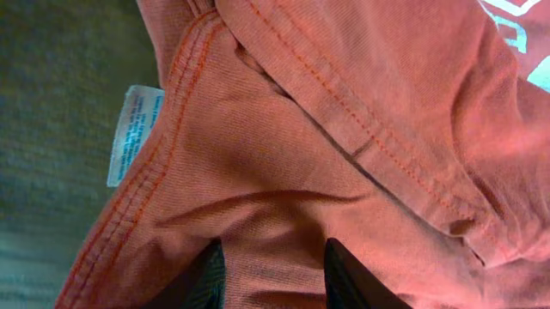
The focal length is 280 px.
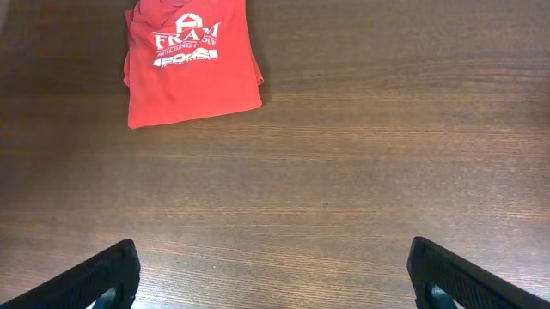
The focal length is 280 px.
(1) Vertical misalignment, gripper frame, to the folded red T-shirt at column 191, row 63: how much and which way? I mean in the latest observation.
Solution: Offset is 1.7 centimetres up.
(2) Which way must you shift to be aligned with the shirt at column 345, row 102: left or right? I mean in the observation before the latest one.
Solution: Right for the shirt at column 345, row 102.
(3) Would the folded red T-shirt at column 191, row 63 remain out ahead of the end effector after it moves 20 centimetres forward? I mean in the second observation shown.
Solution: yes
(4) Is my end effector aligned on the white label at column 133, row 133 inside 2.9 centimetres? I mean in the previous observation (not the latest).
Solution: no
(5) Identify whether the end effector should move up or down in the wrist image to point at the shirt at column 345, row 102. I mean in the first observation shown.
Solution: Up, toward the shirt at column 345, row 102.
